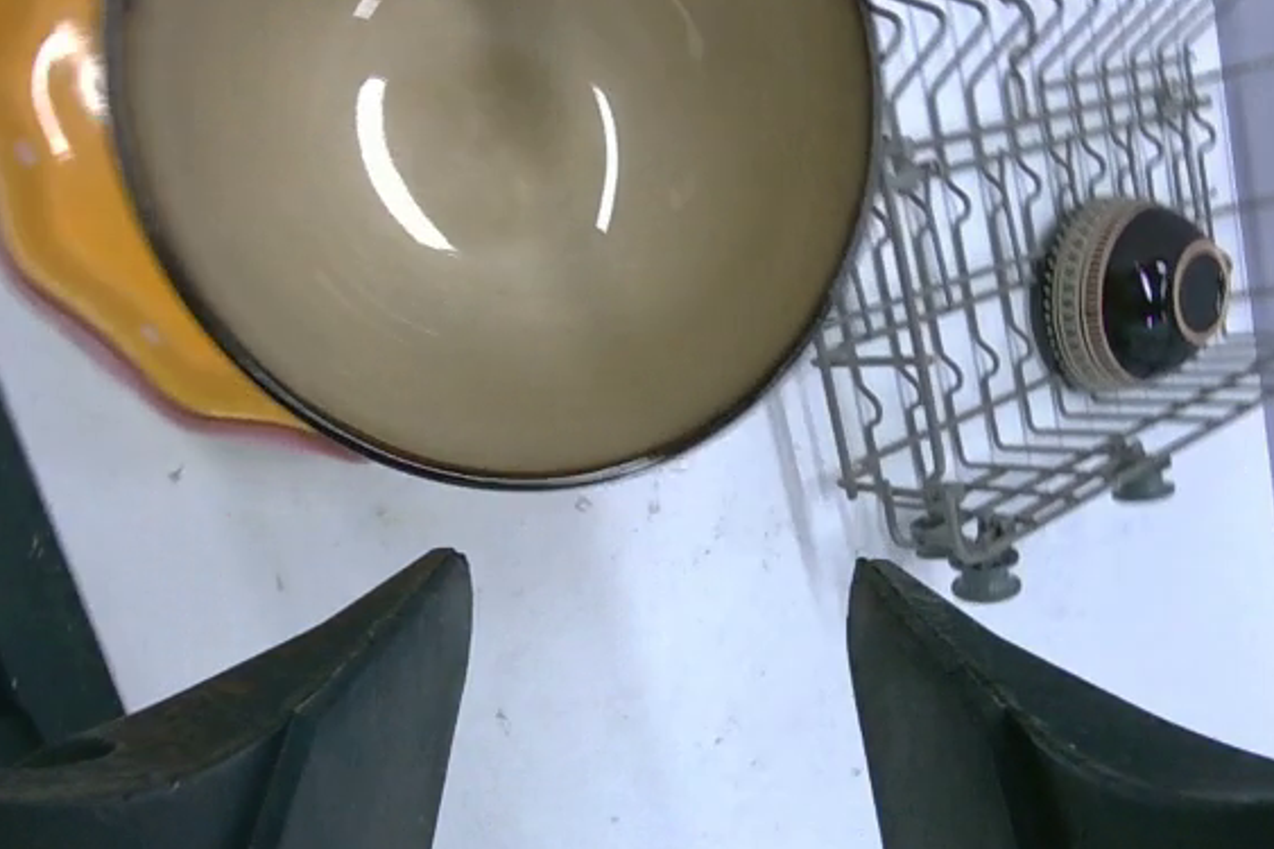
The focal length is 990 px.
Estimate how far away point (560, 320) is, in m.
0.209
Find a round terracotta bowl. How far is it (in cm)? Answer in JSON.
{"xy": [501, 170], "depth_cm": 21.2}
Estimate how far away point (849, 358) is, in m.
0.473
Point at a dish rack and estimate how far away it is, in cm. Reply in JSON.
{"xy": [1125, 55], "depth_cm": 57.8}
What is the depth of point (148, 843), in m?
0.056
